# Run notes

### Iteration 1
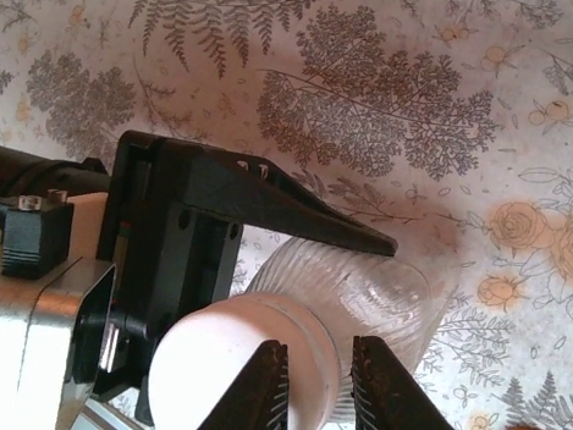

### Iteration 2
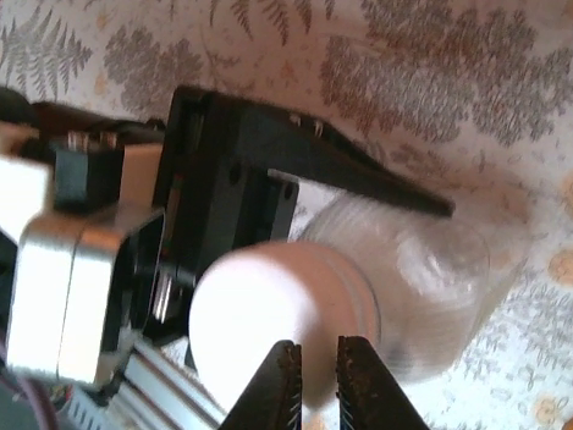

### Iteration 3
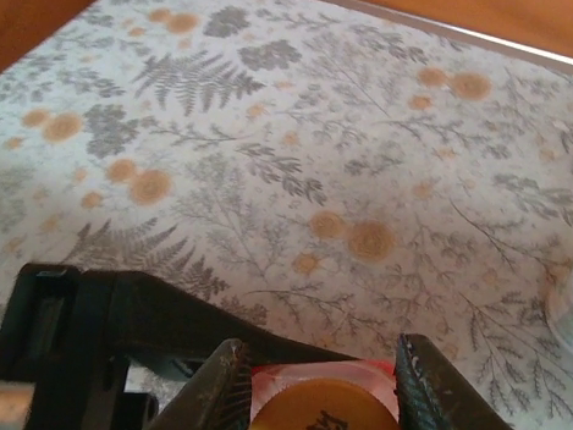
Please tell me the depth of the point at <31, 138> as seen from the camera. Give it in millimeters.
521
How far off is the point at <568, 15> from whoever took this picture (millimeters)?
459
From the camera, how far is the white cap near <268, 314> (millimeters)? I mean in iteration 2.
101
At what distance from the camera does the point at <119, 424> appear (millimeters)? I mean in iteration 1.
381
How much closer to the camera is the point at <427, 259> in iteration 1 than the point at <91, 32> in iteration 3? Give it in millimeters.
330
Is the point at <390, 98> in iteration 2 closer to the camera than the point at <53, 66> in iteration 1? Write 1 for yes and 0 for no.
1
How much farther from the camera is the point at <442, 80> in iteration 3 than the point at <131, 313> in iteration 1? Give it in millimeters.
302
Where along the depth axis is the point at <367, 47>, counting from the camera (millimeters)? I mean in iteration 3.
518
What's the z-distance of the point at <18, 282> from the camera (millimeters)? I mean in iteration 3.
130
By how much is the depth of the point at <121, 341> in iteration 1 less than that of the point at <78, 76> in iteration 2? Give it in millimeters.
273
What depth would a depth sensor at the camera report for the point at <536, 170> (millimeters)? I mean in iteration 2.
251
